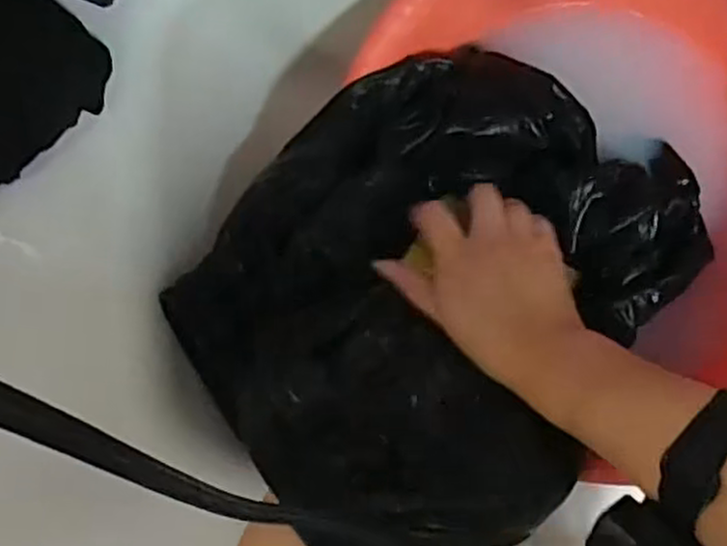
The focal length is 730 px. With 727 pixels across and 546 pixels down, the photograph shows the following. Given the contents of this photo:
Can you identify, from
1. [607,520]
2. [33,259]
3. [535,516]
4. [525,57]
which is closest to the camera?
[607,520]

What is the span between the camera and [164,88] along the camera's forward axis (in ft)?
1.57

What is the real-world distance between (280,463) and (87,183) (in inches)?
8.34

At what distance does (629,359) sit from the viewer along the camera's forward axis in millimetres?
377

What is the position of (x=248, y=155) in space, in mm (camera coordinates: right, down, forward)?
(-83, -86, 543)

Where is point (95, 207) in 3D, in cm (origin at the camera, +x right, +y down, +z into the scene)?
(-16.4, -4.0, 46.3)

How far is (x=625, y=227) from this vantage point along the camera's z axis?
47.1cm

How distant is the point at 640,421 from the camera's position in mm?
358

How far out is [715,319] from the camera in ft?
1.62

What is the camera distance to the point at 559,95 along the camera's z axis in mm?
493

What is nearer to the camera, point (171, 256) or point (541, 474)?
point (541, 474)

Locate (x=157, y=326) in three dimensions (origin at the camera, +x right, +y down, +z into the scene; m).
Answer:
(-0.131, 0.034, 0.478)

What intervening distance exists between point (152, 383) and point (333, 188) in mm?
165

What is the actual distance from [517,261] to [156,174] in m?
0.24

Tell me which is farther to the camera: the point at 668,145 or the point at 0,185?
the point at 668,145

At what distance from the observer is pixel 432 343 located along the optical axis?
444 millimetres

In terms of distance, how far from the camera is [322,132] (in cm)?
47.3

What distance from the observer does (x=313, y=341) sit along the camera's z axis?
0.42m

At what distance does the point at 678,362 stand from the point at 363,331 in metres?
0.24

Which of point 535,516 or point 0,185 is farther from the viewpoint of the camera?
point 0,185

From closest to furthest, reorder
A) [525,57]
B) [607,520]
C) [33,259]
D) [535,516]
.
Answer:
1. [607,520]
2. [535,516]
3. [33,259]
4. [525,57]

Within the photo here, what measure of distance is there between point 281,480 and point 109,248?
7.26 inches

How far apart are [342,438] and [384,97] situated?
0.23 meters
